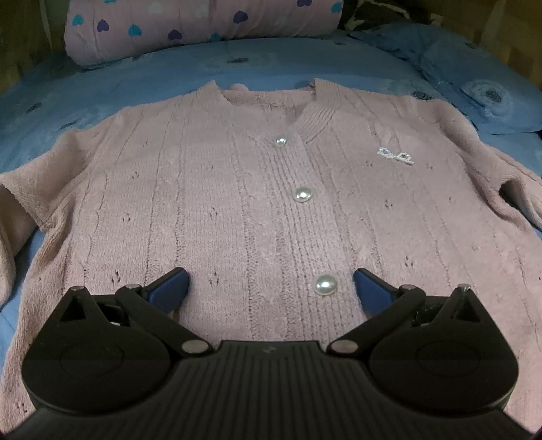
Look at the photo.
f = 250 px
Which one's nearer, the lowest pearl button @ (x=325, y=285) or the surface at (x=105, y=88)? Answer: the lowest pearl button @ (x=325, y=285)
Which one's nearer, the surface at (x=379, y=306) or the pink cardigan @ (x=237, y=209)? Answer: the surface at (x=379, y=306)
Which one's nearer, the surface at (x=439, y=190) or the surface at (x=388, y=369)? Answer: the surface at (x=388, y=369)
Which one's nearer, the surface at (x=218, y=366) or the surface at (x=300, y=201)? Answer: the surface at (x=218, y=366)
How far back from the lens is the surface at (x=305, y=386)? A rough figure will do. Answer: 5 cm
